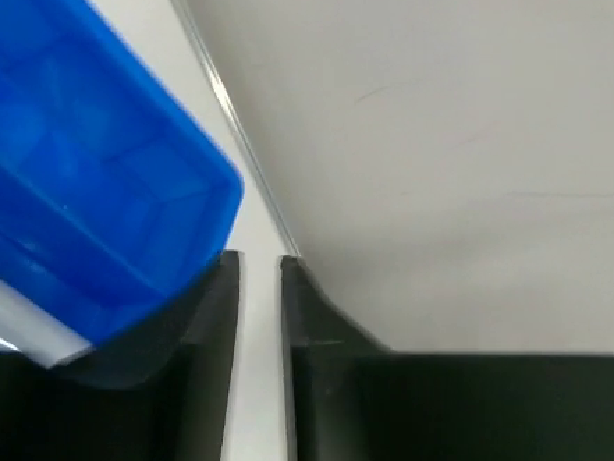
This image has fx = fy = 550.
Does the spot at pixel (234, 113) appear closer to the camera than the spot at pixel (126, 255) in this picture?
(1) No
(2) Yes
(1) No
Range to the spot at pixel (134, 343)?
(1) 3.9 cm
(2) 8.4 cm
(2) 8.4 cm
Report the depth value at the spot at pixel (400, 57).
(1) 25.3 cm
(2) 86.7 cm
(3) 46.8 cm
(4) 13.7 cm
(3) 46.8 cm
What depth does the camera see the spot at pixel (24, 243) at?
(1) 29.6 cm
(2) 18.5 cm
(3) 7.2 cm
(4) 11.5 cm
(1) 29.6 cm
